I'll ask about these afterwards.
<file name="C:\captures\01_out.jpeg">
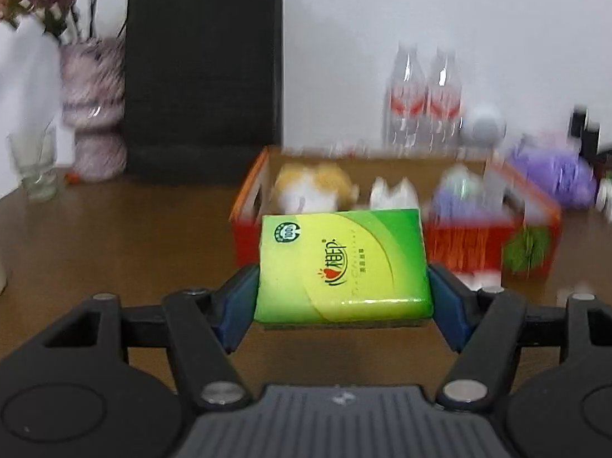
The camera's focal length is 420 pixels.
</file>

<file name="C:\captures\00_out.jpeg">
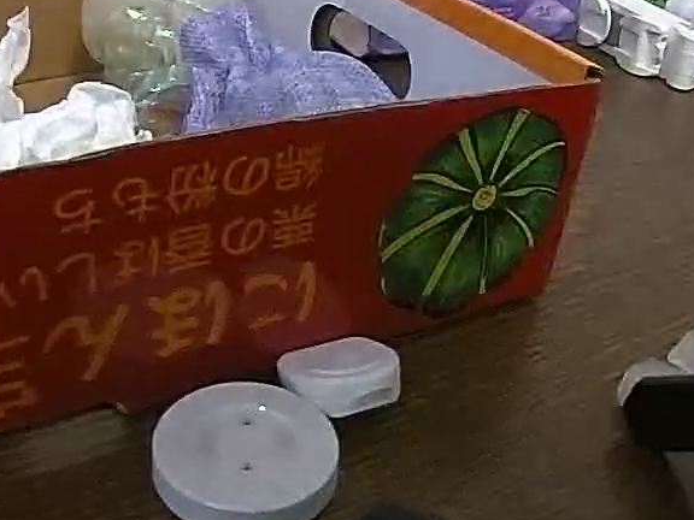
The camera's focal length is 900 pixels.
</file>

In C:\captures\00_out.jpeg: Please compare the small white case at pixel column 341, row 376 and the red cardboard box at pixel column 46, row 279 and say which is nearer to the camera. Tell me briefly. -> The red cardboard box is in front.
